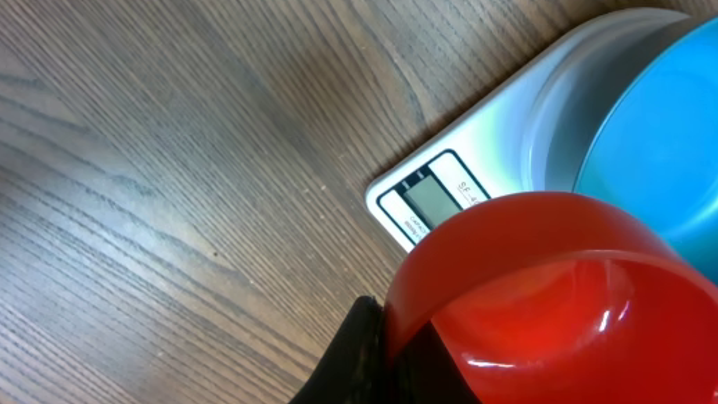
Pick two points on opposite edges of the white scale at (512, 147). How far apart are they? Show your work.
Physical size ≈ 18.5 cm
Edges: (399, 242), (688, 20)
Apparent size = sqrt((688 - 399)^2 + (242 - 20)^2) = 364 px
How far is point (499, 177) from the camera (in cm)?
26.2
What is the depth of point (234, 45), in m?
0.244
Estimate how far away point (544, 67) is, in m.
0.246
